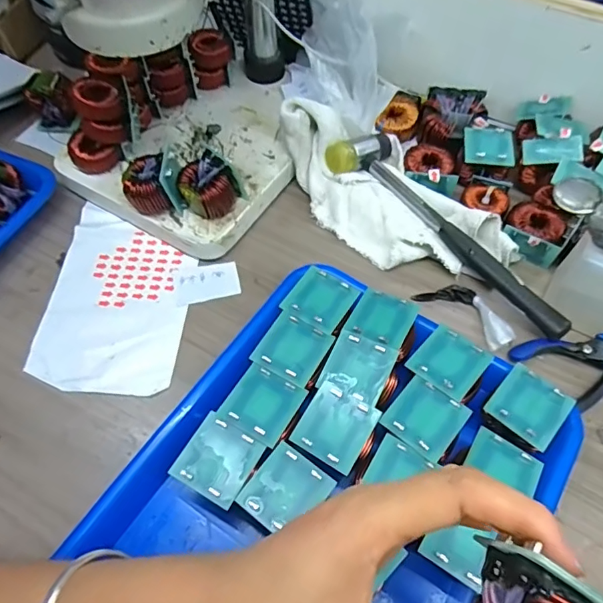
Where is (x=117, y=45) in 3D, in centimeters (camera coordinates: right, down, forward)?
(-12.2, -17.1, 33.4)

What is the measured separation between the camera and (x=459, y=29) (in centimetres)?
49.5

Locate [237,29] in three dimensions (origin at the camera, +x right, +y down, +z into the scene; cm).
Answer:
(-6.5, -27.7, 50.8)

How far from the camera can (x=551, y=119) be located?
46.6 cm

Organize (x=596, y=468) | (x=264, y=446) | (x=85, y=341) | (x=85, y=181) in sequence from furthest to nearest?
(x=85, y=181)
(x=85, y=341)
(x=596, y=468)
(x=264, y=446)

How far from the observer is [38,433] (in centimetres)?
36.7

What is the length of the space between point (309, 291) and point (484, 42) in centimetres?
33.2

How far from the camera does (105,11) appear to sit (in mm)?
326

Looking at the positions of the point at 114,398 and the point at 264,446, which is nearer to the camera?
the point at 264,446

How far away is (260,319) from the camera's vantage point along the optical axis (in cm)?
38.3

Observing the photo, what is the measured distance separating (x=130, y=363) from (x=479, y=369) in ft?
0.887

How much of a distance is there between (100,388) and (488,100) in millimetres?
480

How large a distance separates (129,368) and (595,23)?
1.629 ft

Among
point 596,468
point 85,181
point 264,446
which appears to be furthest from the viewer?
point 85,181

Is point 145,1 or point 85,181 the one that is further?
point 85,181

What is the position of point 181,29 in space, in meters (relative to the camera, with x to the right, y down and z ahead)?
(-0.083, -0.188, 0.345)

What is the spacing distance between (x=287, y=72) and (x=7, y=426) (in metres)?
0.438

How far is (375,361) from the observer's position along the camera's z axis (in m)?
0.337

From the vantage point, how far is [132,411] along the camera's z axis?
14.81 inches

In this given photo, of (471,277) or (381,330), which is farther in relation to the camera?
(471,277)

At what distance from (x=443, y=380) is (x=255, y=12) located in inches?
15.87

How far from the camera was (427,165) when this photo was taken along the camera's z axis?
47.9 centimetres

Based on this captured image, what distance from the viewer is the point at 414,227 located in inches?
17.48
